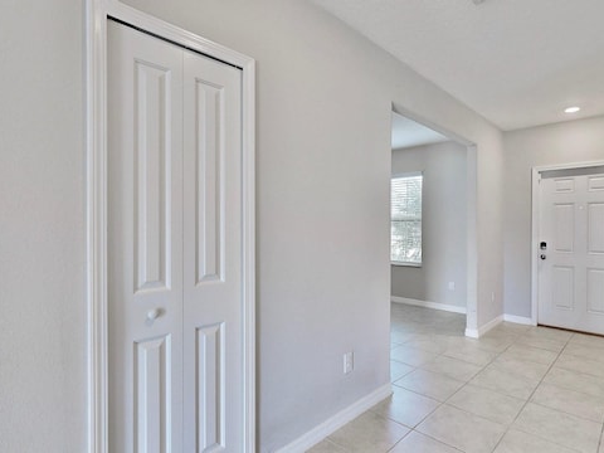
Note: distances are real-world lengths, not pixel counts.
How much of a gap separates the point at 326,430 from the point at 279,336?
0.73 metres

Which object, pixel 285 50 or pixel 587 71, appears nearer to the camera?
pixel 285 50

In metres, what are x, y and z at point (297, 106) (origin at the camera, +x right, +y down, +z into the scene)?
(-0.02, -0.66, 2.04)

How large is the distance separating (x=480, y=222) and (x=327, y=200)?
2.61 meters

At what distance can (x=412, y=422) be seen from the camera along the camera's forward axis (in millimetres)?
2325

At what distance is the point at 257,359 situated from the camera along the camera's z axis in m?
1.87

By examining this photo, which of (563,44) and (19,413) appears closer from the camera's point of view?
(19,413)

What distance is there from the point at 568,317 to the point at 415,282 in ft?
6.85

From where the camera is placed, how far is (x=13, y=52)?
1202mm

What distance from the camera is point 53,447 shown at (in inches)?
50.2

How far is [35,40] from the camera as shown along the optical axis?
1239 millimetres

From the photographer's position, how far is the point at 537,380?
2832 mm

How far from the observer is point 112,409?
1416mm

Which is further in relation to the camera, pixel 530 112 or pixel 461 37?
pixel 530 112

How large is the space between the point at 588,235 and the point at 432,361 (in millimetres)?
2487

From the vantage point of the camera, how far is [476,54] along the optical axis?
2.59 meters

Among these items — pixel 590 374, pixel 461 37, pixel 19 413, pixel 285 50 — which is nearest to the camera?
pixel 19 413

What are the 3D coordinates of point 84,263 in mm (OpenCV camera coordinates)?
(-730, 126, 1330)

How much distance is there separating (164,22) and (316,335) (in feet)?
5.56

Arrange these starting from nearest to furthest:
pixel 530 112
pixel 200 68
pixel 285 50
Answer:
1. pixel 200 68
2. pixel 285 50
3. pixel 530 112

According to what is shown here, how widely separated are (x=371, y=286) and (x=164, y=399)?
4.82 feet

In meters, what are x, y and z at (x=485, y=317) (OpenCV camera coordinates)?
(2.15, 1.07, 4.16)

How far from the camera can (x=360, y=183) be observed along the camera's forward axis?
7.99 feet
